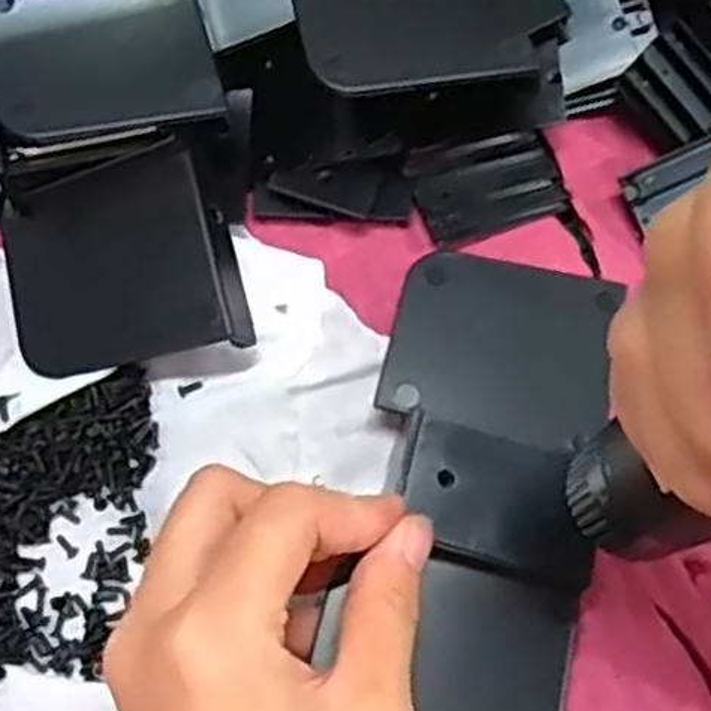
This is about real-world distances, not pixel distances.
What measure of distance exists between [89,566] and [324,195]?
144 millimetres

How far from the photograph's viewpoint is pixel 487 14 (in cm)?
32.3

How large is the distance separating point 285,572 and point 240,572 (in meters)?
0.013

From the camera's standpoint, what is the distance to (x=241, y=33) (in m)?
0.362

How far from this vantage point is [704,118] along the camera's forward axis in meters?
0.361

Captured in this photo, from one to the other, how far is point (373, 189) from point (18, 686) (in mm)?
193

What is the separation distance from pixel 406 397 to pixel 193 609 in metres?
0.108

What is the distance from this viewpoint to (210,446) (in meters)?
0.315

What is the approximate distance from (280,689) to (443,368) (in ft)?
0.400

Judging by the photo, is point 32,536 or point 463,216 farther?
point 463,216

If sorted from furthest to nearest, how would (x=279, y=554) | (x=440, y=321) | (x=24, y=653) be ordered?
1. (x=440, y=321)
2. (x=24, y=653)
3. (x=279, y=554)

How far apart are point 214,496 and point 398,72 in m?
0.149

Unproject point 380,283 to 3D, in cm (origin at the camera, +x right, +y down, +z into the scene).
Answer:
(0.9, -2.5, 34.4)

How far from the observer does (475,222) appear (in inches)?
13.88

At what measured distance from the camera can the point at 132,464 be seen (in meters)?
0.311

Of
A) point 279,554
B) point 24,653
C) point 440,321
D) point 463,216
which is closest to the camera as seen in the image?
point 279,554

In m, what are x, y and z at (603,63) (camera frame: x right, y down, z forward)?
(0.088, -0.104, 0.357)

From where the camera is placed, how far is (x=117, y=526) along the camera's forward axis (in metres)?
0.306

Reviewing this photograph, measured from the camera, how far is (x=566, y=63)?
0.362m

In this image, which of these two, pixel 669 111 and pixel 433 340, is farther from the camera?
pixel 669 111

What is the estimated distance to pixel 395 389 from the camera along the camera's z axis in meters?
0.307

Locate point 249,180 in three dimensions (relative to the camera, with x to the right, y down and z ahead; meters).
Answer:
(-0.037, -0.061, 0.344)
